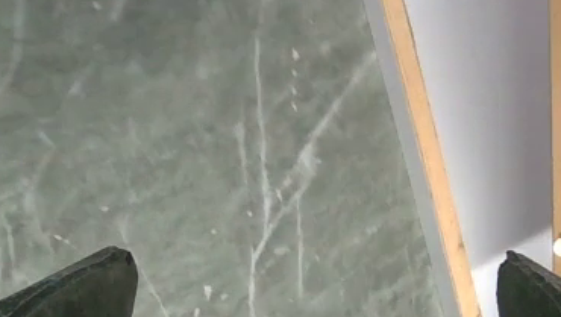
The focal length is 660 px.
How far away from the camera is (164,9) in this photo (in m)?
0.361

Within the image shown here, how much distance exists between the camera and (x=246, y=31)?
0.377 meters

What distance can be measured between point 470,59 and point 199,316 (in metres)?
0.238

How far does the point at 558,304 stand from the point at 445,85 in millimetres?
330

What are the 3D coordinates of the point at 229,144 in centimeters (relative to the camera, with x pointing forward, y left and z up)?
(37.3, 2.8, 0.7)

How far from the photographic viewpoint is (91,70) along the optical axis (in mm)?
349

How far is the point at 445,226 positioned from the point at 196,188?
0.504 ft

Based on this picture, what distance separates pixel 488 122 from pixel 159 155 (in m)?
0.219

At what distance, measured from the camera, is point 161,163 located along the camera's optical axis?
36.0cm

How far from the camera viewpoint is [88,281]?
0.414ft

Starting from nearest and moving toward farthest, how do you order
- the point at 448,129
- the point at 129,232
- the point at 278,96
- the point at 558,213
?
the point at 558,213
the point at 129,232
the point at 278,96
the point at 448,129

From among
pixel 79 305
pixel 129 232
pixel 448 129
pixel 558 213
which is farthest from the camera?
pixel 448 129

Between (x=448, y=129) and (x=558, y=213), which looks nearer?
(x=558, y=213)

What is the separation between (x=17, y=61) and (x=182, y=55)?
8.2cm

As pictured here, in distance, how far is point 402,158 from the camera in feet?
1.349

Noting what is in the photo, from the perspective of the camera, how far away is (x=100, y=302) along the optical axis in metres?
0.134

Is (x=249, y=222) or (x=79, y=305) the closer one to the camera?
(x=79, y=305)

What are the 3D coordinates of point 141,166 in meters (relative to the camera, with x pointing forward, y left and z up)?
(0.356, 0.073, -0.004)

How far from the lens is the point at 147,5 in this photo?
1.176ft

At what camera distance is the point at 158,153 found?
360 millimetres

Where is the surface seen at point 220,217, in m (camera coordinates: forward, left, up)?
(0.370, 0.033, -0.033)

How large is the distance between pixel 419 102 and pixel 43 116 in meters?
0.211

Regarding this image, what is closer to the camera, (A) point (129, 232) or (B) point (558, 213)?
(B) point (558, 213)
